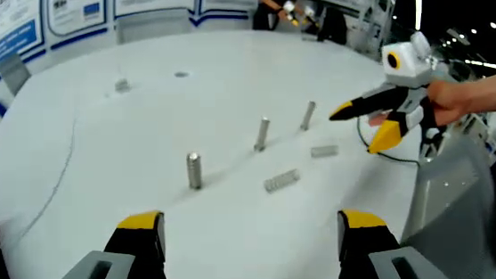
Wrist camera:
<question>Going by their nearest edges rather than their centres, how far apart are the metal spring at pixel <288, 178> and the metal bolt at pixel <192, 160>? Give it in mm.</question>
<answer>82</answer>
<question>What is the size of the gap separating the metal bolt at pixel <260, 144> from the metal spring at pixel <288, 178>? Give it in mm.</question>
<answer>56</answer>
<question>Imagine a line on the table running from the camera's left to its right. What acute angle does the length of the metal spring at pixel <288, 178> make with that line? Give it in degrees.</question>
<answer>25</answer>
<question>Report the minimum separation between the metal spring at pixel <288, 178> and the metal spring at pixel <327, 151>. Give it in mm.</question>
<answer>54</answer>
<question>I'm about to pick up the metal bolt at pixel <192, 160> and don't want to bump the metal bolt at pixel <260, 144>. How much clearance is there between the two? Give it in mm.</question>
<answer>103</answer>
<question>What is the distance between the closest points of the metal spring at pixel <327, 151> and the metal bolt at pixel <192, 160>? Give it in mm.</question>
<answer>179</answer>
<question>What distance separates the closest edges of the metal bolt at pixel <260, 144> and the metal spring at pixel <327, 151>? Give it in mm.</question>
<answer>78</answer>
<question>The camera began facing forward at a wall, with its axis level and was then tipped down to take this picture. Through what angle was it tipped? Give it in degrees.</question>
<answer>41</answer>
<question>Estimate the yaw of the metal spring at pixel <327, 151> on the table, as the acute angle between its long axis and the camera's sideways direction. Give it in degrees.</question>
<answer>10</answer>
